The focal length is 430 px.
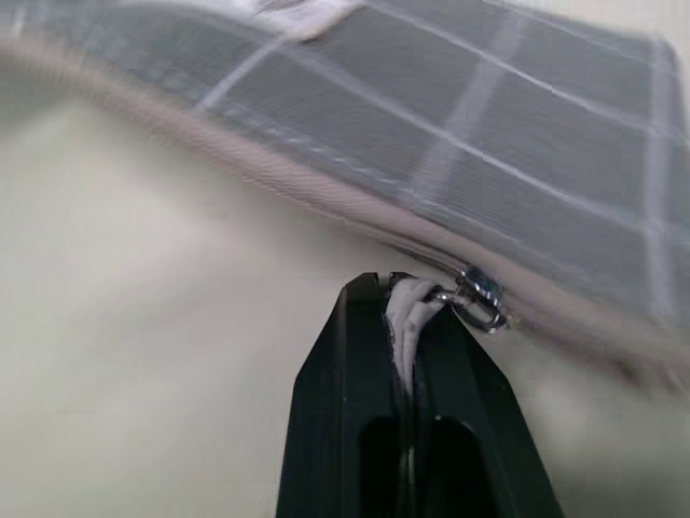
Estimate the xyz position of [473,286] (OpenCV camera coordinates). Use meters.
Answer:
(0.024, 0.005, 0.075)

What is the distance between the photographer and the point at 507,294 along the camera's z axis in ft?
0.255

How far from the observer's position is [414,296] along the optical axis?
0.242 ft

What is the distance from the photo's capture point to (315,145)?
87mm

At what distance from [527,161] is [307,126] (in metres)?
0.049

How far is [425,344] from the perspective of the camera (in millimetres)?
66

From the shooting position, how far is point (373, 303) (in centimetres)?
7.2

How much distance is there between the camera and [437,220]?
80 millimetres

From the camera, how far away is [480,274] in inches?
3.01

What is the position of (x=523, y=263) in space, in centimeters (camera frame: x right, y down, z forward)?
(3.5, 0.1, 8.1)

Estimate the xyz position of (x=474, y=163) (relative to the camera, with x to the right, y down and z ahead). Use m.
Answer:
(0.029, -0.020, 0.092)

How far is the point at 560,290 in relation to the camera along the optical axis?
0.260 feet

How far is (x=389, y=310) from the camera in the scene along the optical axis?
0.072 metres
